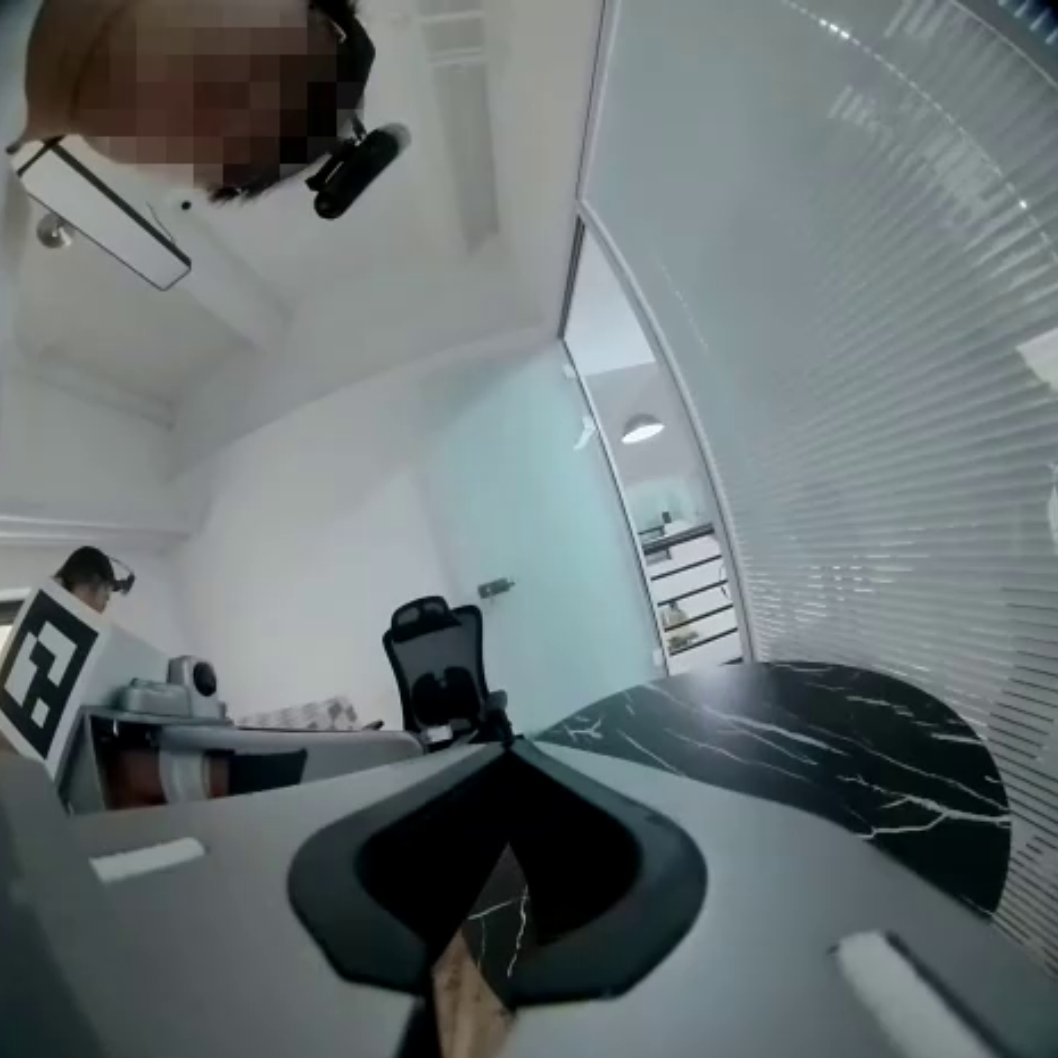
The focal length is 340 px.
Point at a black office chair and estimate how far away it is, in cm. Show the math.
Location: (437, 660)
Edge pixels: (429, 597), (441, 726)
Span in the image = √((441 − 429)² + (726 − 597)²) = 130 px
Real span ≈ 62.4 cm
Depth = focal length × real span / span in the image = 340 × 62.4 / 130 = 163.2 cm
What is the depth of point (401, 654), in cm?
162.8
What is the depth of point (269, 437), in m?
1.95
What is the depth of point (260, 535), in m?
1.94
